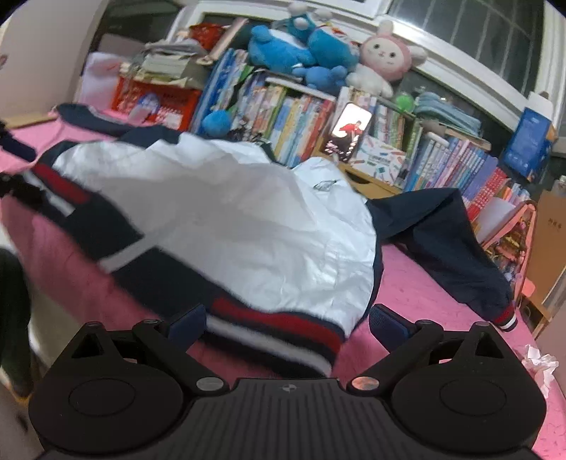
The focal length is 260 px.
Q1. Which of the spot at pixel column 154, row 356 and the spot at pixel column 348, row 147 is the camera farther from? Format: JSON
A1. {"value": "spot at pixel column 348, row 147"}

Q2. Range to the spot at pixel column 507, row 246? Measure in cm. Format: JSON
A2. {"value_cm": 41.9}

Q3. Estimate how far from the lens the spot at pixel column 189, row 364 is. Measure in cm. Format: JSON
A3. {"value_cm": 6.4}

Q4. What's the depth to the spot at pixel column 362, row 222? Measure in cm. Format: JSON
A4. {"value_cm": 36.6}

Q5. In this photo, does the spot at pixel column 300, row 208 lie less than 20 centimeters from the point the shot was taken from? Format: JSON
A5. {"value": false}

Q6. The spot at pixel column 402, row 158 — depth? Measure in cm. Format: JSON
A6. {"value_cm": 58.1}

